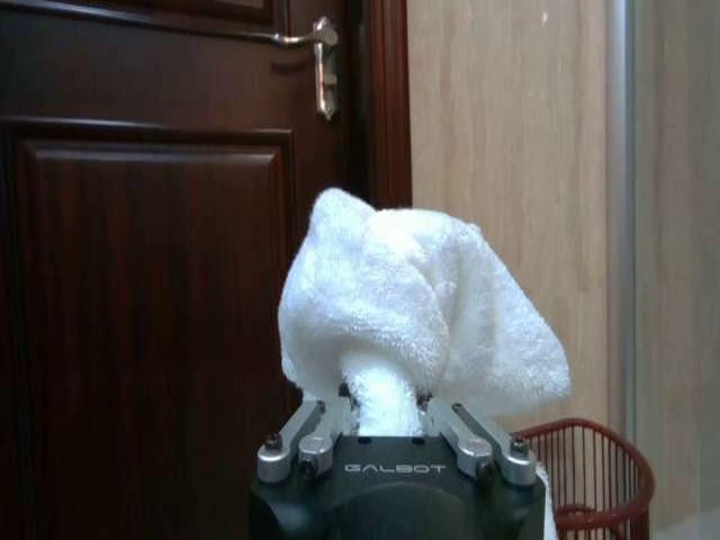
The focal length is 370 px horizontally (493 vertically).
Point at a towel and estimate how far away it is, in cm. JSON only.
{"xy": [416, 316], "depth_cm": 19.2}
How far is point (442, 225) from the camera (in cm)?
21.6
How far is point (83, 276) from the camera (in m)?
0.621
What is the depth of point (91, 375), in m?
0.630
